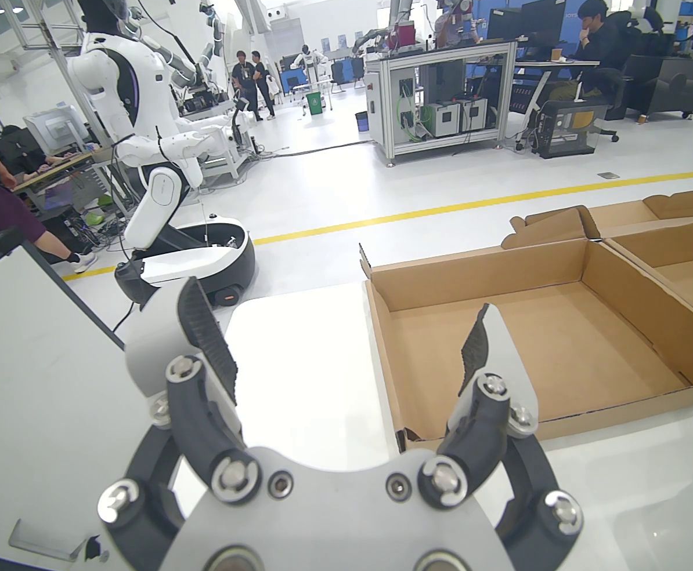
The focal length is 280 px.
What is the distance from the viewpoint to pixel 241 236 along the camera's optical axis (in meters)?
1.65

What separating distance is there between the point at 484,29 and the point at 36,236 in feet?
14.70

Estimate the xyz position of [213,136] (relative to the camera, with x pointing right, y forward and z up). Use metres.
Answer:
(-0.504, 1.027, 0.565)

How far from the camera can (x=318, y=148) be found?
3770 mm

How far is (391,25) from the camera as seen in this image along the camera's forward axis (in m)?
2.73

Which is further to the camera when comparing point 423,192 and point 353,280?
point 423,192

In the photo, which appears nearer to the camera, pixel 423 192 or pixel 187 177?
pixel 187 177

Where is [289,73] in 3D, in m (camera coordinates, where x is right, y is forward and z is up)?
(-1.128, 5.387, 4.197)

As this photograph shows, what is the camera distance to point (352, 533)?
0.05 metres

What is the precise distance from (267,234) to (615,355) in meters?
2.18

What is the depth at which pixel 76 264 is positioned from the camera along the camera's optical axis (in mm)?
2313

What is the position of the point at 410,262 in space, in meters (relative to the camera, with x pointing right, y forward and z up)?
(0.093, 0.407, 0.033)

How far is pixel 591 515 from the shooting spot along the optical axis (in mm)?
204

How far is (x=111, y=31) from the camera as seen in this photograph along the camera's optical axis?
3.137 feet

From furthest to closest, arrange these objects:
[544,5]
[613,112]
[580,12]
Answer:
[613,112] → [580,12] → [544,5]

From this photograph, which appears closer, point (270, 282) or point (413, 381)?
point (413, 381)

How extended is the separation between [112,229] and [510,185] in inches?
150.17

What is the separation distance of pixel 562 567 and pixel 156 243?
183.4 centimetres

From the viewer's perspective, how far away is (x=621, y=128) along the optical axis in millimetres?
2834

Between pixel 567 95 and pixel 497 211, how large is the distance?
1597mm

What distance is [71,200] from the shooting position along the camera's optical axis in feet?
8.57

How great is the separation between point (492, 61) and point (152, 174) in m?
3.09

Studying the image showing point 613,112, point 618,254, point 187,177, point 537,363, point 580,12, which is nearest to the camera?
point 537,363
